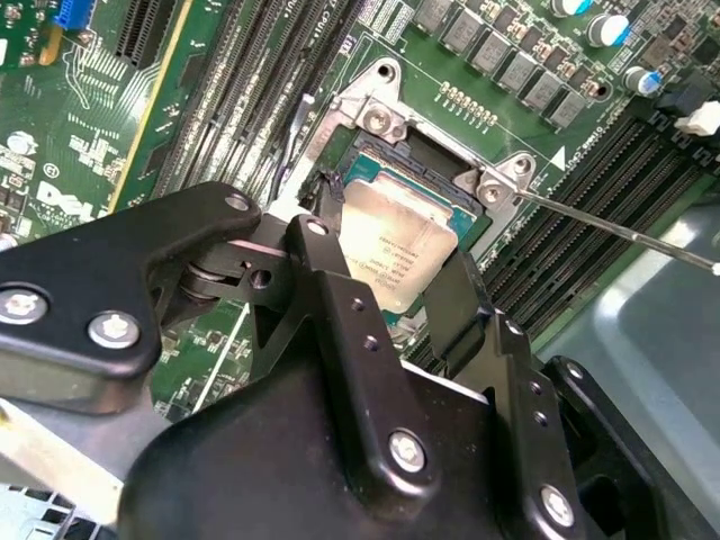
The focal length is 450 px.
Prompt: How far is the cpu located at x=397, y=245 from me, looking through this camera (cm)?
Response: 15.5 cm

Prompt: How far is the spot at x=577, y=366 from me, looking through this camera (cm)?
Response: 12.2 cm

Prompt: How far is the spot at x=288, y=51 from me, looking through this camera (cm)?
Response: 13.5 cm

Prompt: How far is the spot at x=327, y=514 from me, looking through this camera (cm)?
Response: 5.7 cm

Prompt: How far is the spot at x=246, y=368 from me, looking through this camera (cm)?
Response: 20.1 cm

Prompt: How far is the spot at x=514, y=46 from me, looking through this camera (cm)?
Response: 13.4 cm

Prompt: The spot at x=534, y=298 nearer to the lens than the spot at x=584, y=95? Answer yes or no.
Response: no

